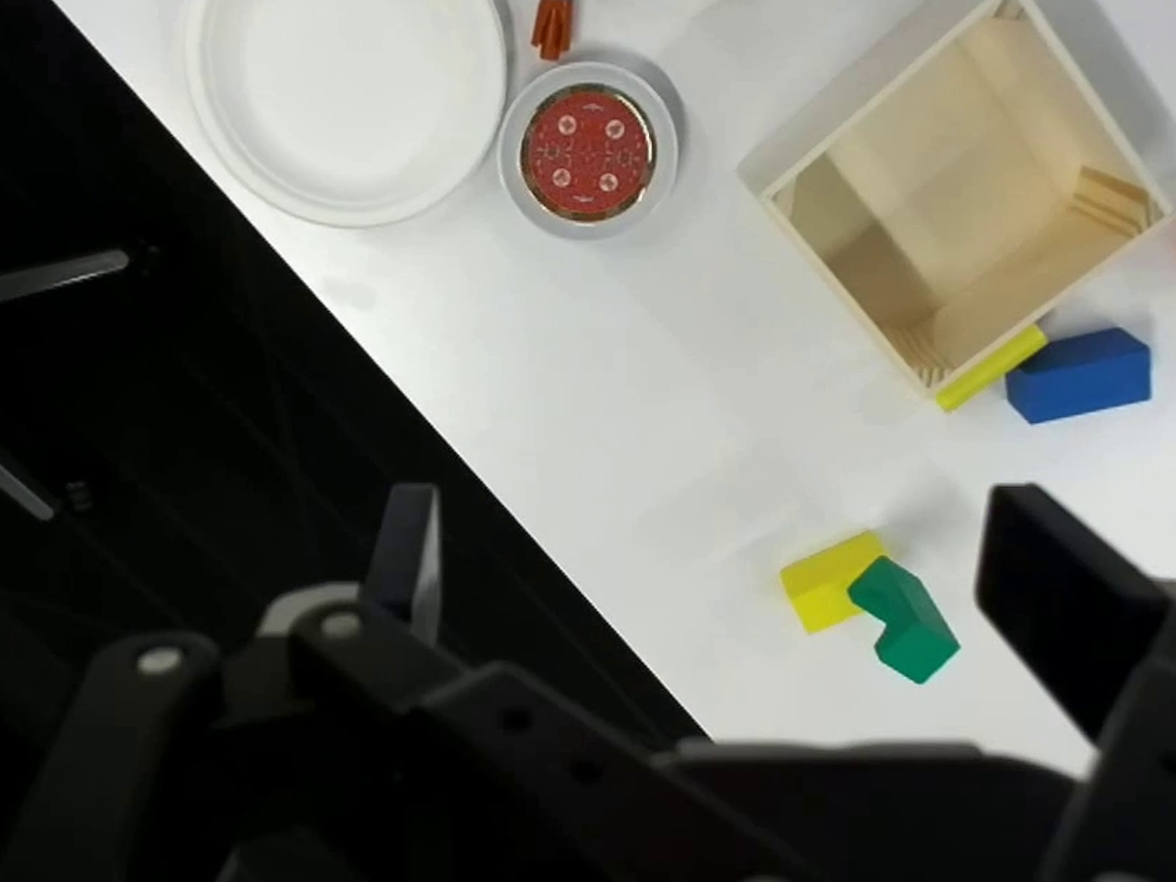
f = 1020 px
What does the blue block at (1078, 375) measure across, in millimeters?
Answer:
41 millimetres
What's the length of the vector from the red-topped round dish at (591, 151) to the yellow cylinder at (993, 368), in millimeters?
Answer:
230 millimetres
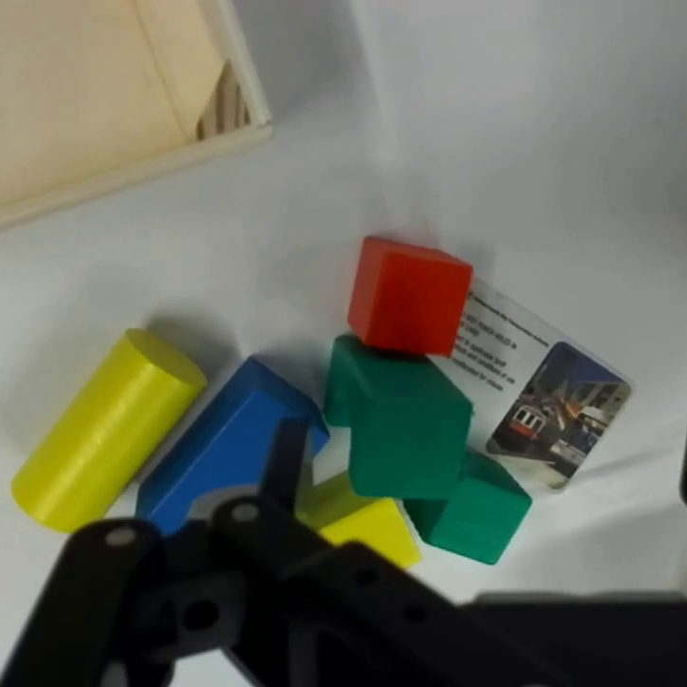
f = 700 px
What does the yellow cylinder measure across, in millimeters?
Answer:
27 millimetres
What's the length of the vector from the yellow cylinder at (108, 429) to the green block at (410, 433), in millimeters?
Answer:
87 millimetres
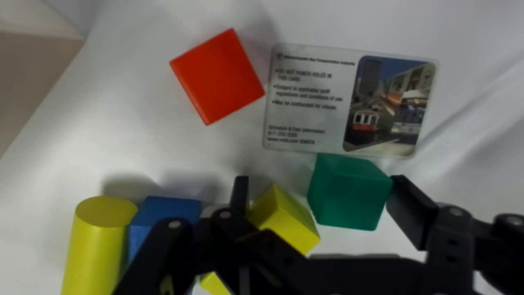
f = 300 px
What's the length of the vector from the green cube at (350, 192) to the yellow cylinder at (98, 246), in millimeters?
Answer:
120 millimetres
